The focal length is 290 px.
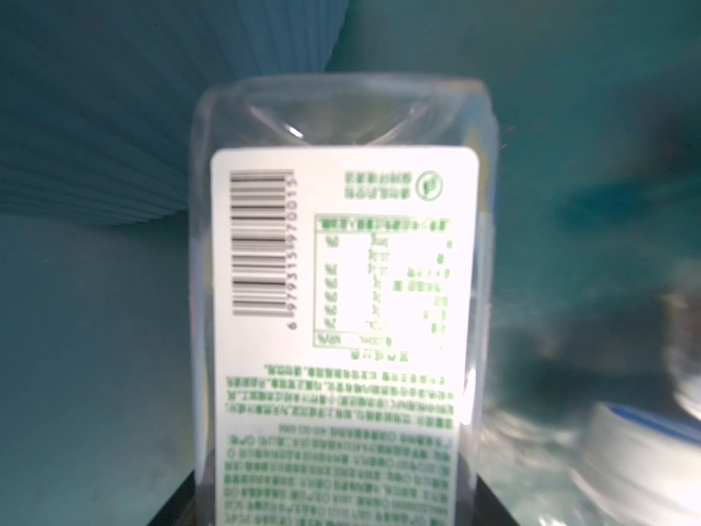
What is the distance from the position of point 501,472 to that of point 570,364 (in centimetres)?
4.6

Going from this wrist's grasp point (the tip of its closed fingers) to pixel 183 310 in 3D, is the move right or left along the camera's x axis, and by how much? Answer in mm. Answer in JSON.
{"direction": "left", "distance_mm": 58}

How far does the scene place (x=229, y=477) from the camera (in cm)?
5.7

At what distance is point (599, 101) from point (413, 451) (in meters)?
0.128

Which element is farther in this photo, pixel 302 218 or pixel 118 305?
pixel 118 305

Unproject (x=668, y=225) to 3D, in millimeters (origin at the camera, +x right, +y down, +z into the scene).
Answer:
(110, -12, 116)

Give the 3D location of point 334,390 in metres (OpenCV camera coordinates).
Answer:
(-0.003, 0.024, 0.058)

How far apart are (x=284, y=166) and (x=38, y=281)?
0.132 m

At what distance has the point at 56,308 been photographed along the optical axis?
4.38 inches

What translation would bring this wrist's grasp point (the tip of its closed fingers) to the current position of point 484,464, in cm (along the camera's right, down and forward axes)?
(6.0, 1.3, 2.3)

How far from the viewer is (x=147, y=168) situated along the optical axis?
0.074m

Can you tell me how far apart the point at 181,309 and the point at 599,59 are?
17.4cm

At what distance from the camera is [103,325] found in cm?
11.1

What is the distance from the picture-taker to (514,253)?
0.115m

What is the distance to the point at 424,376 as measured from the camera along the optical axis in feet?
0.190

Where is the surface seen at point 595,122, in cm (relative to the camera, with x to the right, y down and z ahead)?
(8.5, -4.5, 11.6)

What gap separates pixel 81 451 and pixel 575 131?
22.7 centimetres

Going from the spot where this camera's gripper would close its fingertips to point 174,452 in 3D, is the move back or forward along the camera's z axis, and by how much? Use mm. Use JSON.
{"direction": "forward", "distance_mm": 22}

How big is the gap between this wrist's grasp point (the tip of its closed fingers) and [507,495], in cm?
7.7

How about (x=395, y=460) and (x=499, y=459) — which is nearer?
(x=395, y=460)

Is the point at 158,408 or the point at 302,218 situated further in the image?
the point at 158,408

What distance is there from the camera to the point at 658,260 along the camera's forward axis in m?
0.115

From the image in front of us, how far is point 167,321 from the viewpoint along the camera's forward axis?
0.367 ft

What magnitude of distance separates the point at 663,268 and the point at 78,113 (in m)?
0.173

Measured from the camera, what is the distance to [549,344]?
0.114m
